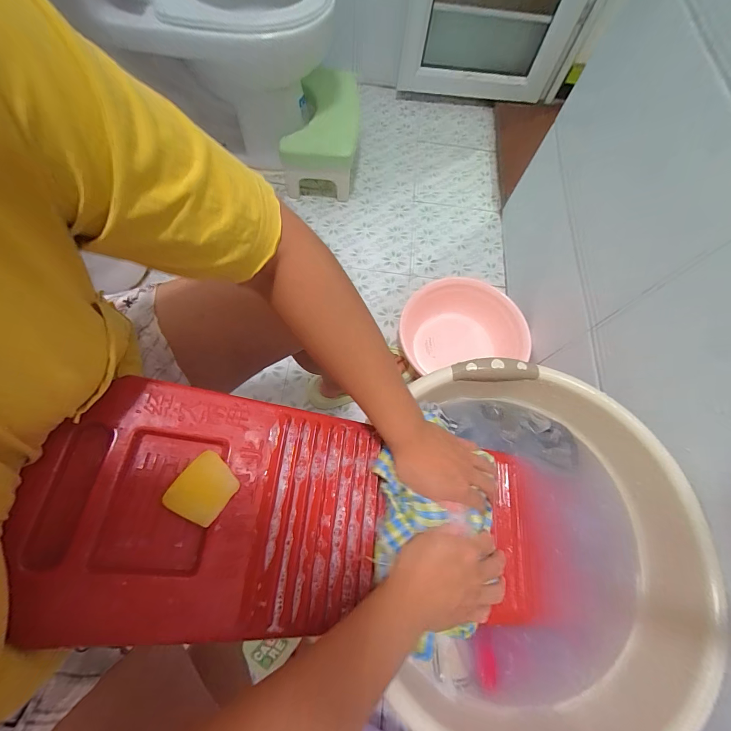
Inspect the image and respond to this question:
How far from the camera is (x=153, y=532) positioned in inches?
11.05

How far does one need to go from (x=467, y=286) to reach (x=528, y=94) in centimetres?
94.7

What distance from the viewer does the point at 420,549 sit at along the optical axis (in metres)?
0.32

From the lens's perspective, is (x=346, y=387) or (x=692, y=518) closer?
(x=346, y=387)

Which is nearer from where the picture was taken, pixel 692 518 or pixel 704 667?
pixel 704 667

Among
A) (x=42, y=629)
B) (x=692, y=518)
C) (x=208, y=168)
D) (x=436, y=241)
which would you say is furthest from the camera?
(x=436, y=241)

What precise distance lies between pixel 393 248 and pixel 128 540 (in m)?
0.99

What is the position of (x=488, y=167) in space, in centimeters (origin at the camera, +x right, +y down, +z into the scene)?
(45.3, -73.0, 124.7)

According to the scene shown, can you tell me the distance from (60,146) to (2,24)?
4.0cm

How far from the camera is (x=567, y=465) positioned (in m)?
0.48

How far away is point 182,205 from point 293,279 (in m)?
0.09

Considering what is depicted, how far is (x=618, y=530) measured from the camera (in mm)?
446

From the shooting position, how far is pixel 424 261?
106.6cm

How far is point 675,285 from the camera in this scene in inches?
20.31

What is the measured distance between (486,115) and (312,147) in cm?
78.3

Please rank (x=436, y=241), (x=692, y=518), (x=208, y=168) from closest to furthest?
1. (x=208, y=168)
2. (x=692, y=518)
3. (x=436, y=241)

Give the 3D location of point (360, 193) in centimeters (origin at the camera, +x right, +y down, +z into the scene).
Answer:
(-1.7, -59.0, 116.0)

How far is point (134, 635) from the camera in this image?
0.812 feet

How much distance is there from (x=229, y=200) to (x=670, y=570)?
0.61m

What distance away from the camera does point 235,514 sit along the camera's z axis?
30.1 centimetres

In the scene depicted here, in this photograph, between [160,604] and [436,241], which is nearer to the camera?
[160,604]

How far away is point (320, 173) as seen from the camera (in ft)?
3.57

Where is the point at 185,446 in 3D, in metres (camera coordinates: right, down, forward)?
(-0.165, 0.075, 0.312)
